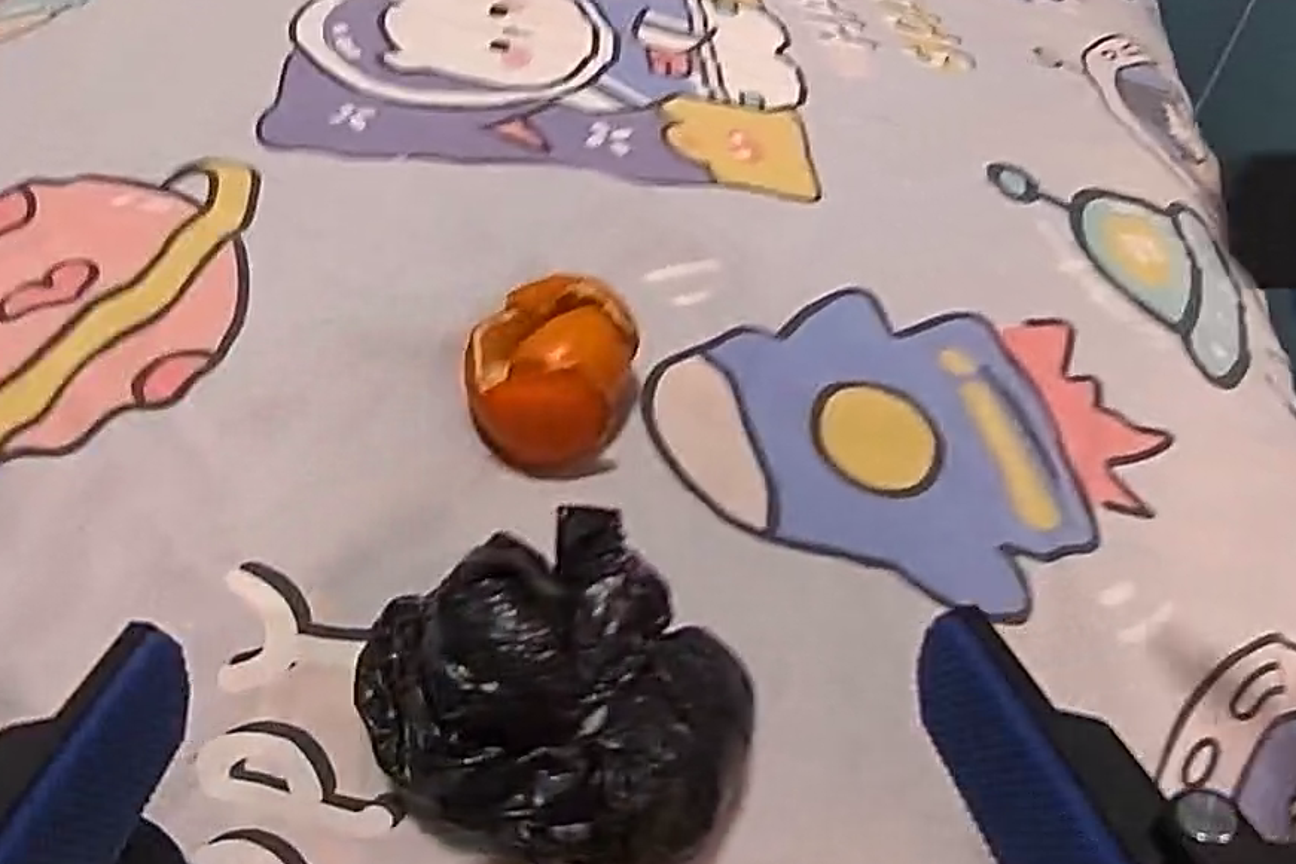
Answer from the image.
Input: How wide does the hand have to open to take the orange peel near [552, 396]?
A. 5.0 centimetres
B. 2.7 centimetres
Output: A
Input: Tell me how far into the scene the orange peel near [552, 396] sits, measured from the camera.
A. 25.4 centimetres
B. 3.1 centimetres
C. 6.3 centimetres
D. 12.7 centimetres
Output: A
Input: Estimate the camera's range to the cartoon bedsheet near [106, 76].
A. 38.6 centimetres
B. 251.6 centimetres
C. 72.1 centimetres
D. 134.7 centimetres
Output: A
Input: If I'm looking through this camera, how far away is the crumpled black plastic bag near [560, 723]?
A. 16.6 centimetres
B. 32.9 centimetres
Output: A
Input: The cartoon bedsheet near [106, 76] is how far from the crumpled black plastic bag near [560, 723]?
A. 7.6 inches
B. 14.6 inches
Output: B
